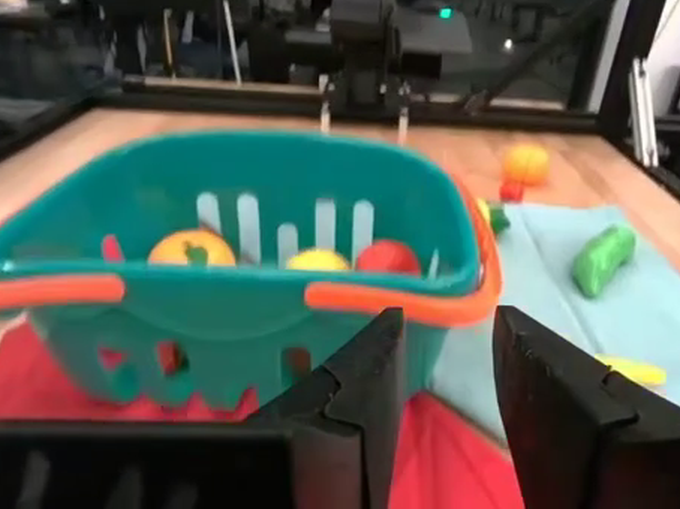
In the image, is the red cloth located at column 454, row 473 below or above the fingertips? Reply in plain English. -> The red cloth located at column 454, row 473 appears below the fingertips in the image.
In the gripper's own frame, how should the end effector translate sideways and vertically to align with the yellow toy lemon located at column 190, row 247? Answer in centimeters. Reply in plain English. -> The alignment correction needed for the yellow toy lemon located at column 190, row 247 in the end effector's frame is 14.1 cm to the left and 4.6 cm down.
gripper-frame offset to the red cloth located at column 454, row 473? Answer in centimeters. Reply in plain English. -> 1.2 cm to the right, 12.3 cm down and 8.0 cm forward from the fingertips.
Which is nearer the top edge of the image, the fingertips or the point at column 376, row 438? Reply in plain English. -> The fingertips are nearer the top of the image than the point at column 376, row 438.
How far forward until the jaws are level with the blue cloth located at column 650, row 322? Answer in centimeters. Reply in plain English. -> Around 20.9 cm forward.
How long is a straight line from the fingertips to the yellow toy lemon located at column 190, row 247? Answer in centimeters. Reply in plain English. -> 23.0 cm away.
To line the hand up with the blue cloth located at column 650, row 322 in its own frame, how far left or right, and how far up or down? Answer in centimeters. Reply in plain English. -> Aligning the claw with the blue cloth located at column 650, row 322 in the end effector's frame takes 16.3 cm to the right and 11.4 cm down.
